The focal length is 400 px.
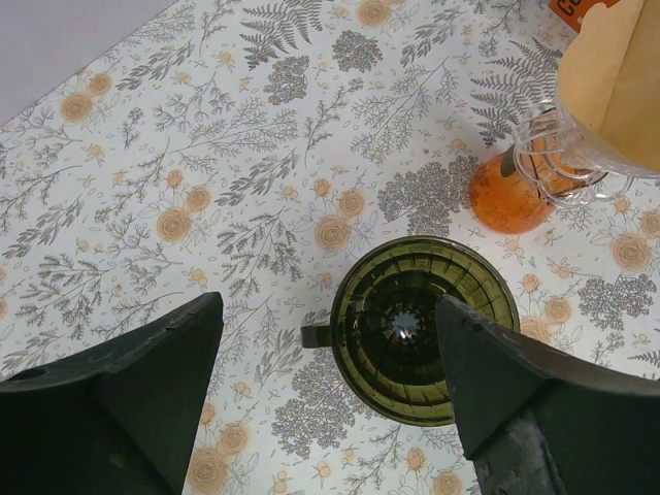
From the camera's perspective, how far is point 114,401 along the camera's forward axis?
7.6cm

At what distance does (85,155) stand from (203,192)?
6.16 inches

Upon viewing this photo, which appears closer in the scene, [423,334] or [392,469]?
[423,334]

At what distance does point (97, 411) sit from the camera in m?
0.071

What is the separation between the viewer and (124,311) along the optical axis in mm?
442

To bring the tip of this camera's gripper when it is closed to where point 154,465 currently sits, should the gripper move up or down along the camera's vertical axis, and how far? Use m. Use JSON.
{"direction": "down", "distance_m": 0.031}

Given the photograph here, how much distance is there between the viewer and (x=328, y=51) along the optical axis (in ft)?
1.618

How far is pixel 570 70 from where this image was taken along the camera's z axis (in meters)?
0.239

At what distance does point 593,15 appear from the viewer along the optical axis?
234mm

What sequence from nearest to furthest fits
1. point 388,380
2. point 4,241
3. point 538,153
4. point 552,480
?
point 552,480, point 388,380, point 538,153, point 4,241

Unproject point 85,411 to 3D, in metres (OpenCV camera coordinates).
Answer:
(-0.041, 0.027, 0.067)

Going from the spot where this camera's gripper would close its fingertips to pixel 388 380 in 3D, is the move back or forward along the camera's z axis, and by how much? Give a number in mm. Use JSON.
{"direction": "forward", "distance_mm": 96}

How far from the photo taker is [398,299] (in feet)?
0.858

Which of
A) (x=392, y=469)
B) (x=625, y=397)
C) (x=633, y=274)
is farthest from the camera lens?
(x=633, y=274)

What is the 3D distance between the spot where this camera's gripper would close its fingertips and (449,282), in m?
0.127

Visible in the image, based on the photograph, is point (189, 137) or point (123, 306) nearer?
point (123, 306)

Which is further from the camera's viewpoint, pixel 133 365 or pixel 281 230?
pixel 281 230

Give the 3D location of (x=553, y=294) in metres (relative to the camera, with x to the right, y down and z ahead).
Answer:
(0.238, 0.046, 0.429)

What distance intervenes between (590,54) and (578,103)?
1.24 inches

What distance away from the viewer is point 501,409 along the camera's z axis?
9.1cm

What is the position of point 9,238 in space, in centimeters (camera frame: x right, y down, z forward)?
(-37.4, -1.5, 46.3)

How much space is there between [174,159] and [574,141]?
0.408 m

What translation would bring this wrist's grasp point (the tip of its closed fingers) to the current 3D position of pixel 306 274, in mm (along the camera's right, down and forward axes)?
(-25, 6, 294)

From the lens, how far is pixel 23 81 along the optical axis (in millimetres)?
466

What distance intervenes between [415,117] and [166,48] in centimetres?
32.3

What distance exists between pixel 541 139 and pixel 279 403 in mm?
347

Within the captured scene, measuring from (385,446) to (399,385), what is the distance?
201 millimetres
